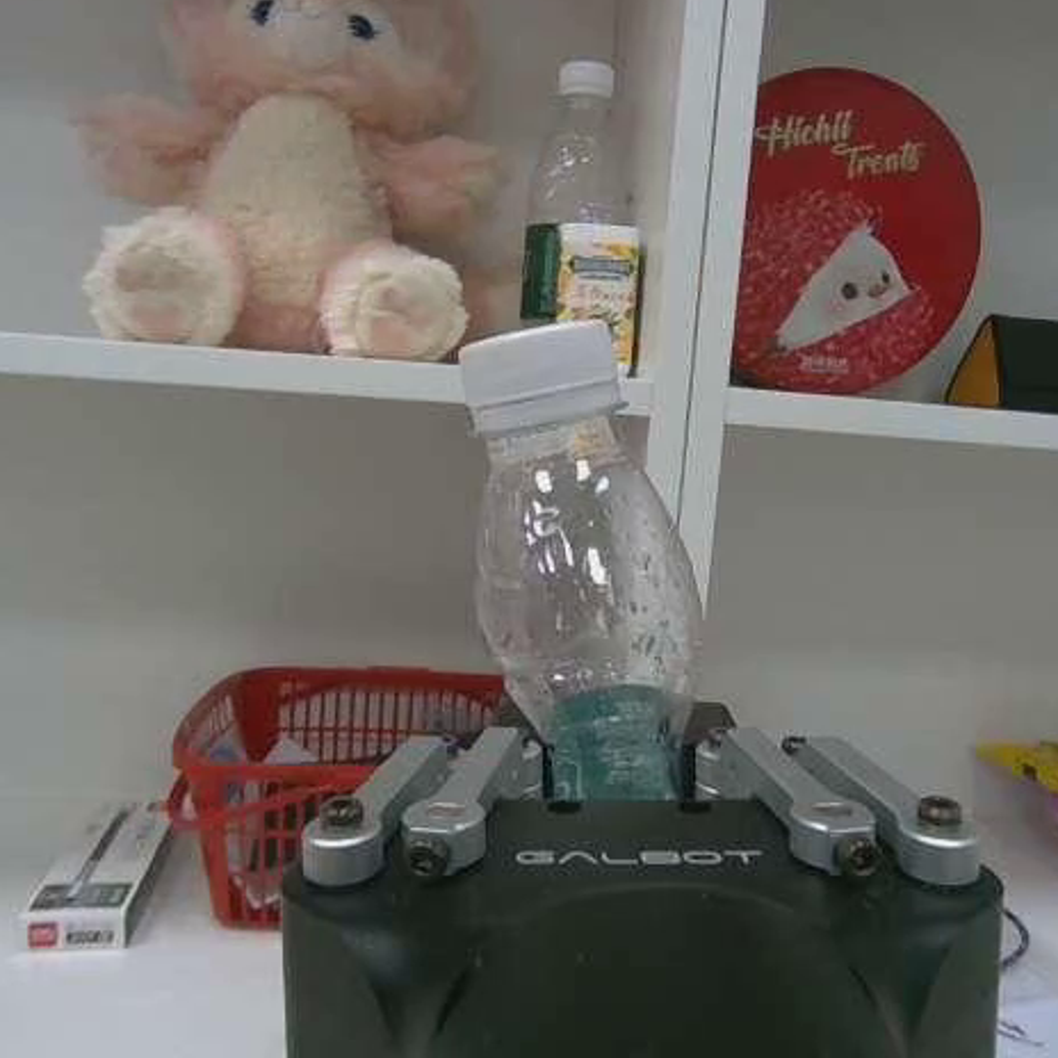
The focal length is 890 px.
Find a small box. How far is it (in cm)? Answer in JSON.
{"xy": [90, 899], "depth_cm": 51.9}
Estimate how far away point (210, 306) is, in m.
0.442
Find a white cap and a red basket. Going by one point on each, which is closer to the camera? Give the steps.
White cap: at (582, 78), depth ≈ 50.8 cm
Red basket: at (350, 717), depth ≈ 67.7 cm
Compare the depths: 50.8 < 67.7
Closer to the camera: white cap
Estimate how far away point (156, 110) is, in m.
0.517
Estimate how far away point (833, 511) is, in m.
0.706
